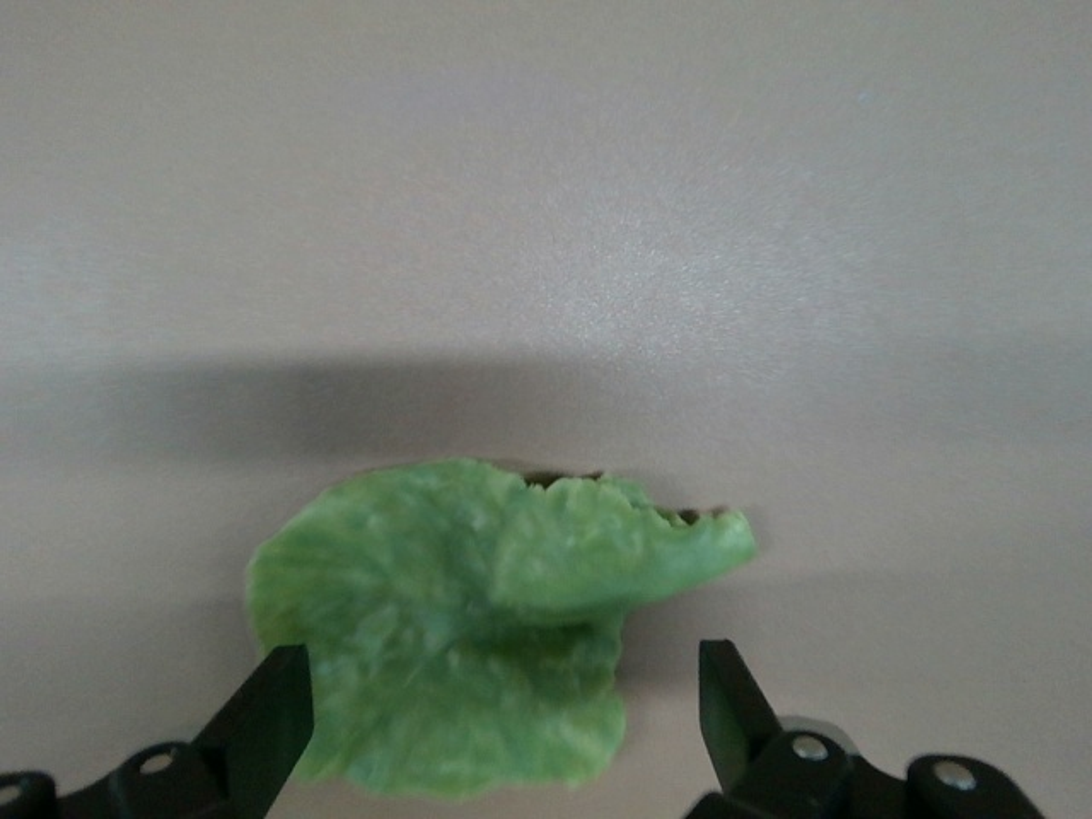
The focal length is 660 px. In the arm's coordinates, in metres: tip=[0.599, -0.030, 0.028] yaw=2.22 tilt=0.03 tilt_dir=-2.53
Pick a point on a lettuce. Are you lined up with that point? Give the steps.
Lettuce: pixel (456, 596)
Where the gripper would land: (509, 630)
Error right in the image ≈ -0.014 m
Error up in the image ≈ 0.009 m
Image right, in the arm's axes = (cos(yaw), sin(yaw)) = (cos(2.22), sin(2.22)) = (-0.605, 0.797)
Image up, in the arm's axes = (-sin(yaw), cos(yaw)) = (-0.797, -0.605)
Move = error right × image right + error up × image up = -0.014 × (-0.605, 0.797) + 0.009 × (-0.797, -0.605) = (0.001, -0.017) m
Goal = tip + move = (0.599, -0.030) + (0.001, -0.017) = (0.600, -0.047) m
Length of the move = √(0.001² + (-0.017)²) = 0.017 m
Lined up (within 0.02 m)? 0.017 < 0.02, so yes
